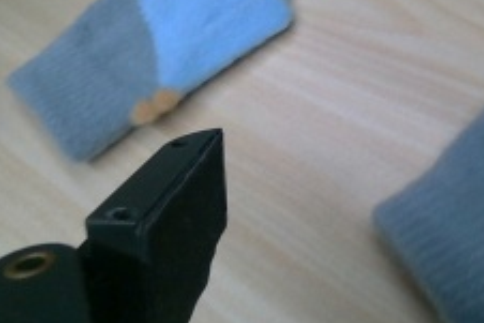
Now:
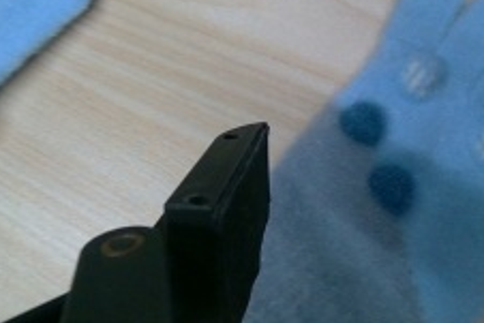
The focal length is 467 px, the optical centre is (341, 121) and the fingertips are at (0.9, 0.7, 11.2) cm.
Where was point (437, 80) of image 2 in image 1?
out of view
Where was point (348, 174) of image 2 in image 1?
out of view
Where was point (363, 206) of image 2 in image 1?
out of view
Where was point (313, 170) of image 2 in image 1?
out of view
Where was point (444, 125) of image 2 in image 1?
out of view
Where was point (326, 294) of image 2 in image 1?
out of view
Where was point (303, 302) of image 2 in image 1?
[479, 255]
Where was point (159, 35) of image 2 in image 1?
[342, 51]
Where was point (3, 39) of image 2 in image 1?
[221, 43]
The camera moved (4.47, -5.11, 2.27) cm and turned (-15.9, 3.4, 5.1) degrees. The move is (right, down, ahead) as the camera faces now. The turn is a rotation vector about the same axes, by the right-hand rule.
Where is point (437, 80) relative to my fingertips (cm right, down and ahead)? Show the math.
Same point in image 1: out of view, so can't triangulate
Depth ≈ 13.0 cm
Right of the camera = (x - centre x) * depth / focal length = (437 - 341) * 13.0 / 467 = 2.7 cm
Down from the camera = (y - centre y) * depth / focal length = (80 - 121) * 13.0 / 467 = -1.1 cm
From the fingertips = (right, down, depth) - fingertips = (2.7, -1.1, 13.0) - (0.9, 0.7, 11.2) = (1.8, -1.8, 1.8) cm
Is that point where the fingertips would close? no
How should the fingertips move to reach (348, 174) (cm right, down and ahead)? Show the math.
Same point in image 1: out of view, so can't triangulate
Depth ≈ 12.4 cm
Right of the camera = (x - centre x) * depth / focal length = (348 - 341) * 12.4 / 467 = 0.2 cm
Down from the camera = (y - centre y) * depth / focal length = (174 - 121) * 12.4 / 467 = 1.4 cm
From the fingertips = (right, down, depth) - fingertips = (0.2, 1.4, 12.4) - (0.9, 0.7, 11.2) = (-0.7, 0.7, 1.2) cm
Is that point where the fingertips would close? maybe
